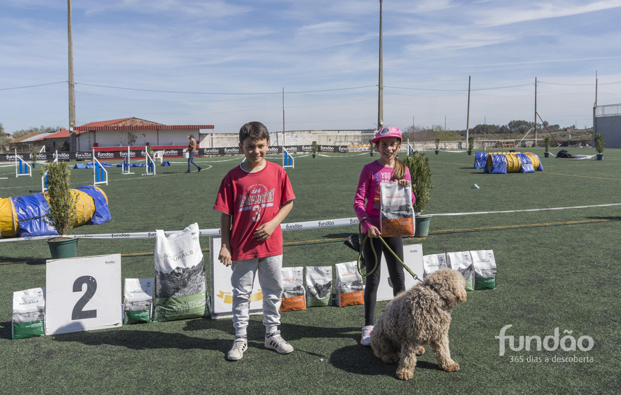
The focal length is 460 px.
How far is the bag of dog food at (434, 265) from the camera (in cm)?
515.2
